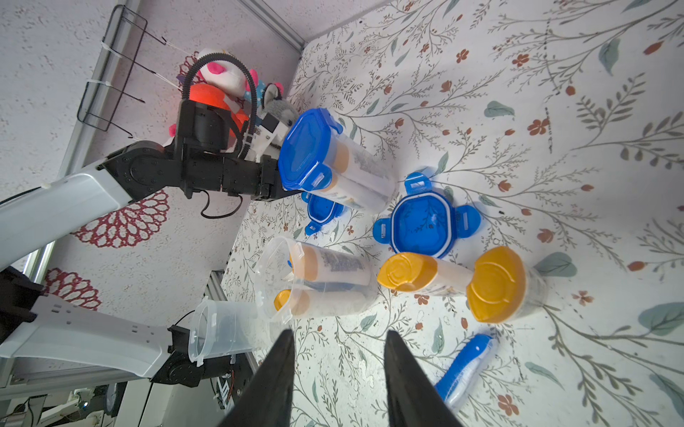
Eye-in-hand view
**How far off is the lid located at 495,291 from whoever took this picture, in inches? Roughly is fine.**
5in

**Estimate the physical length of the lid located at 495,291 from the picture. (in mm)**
40mm

